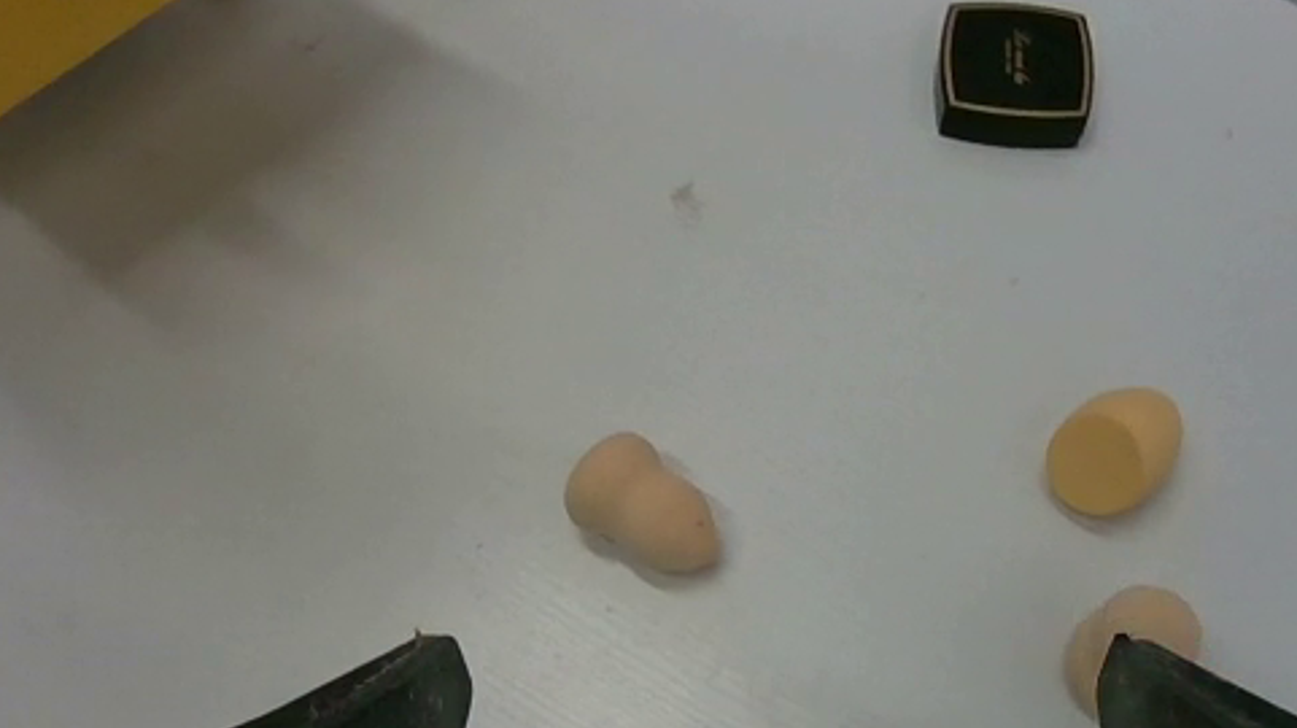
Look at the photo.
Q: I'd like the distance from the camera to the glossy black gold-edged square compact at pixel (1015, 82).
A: About 451 mm.
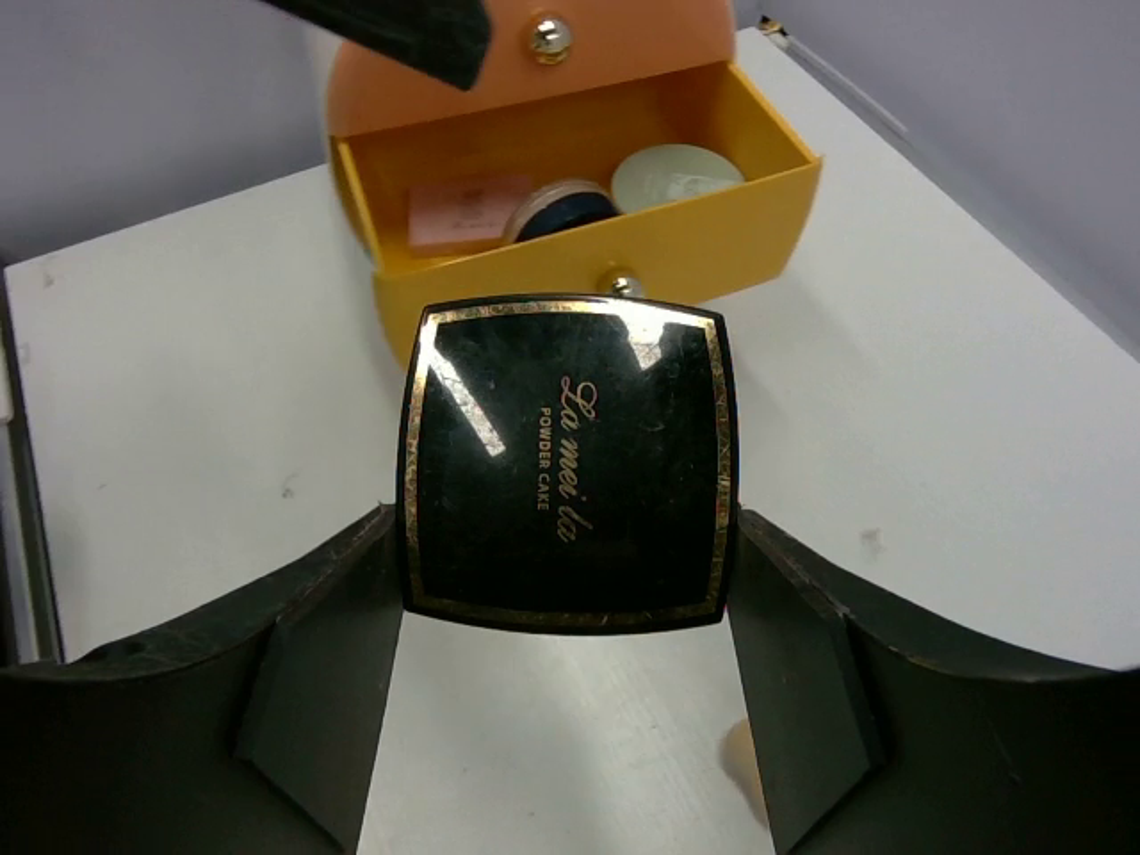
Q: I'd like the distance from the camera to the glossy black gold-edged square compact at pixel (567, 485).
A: About 132 mm.
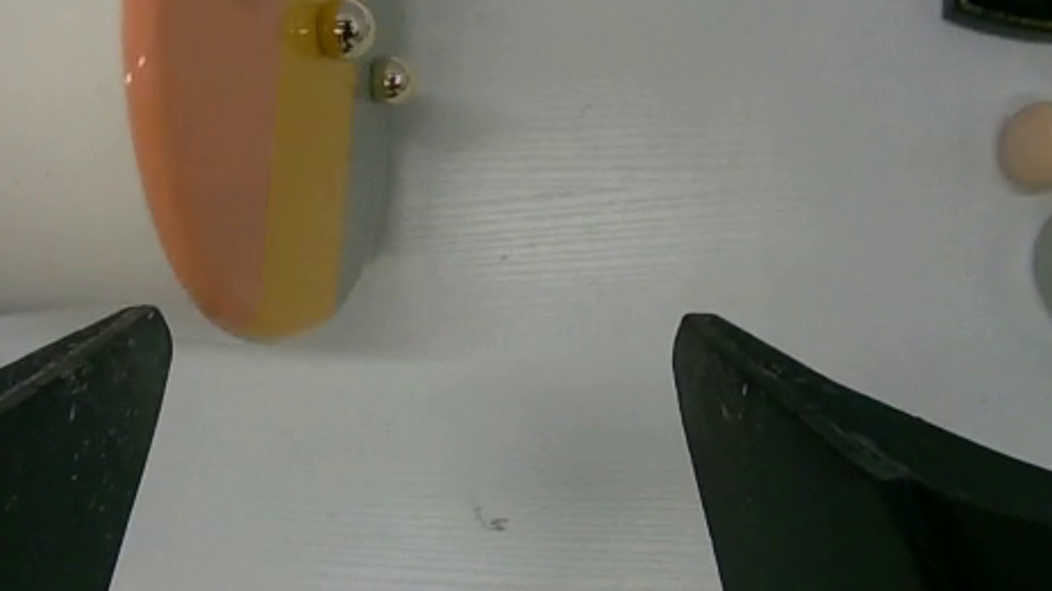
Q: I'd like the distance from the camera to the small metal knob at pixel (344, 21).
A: About 316 mm.
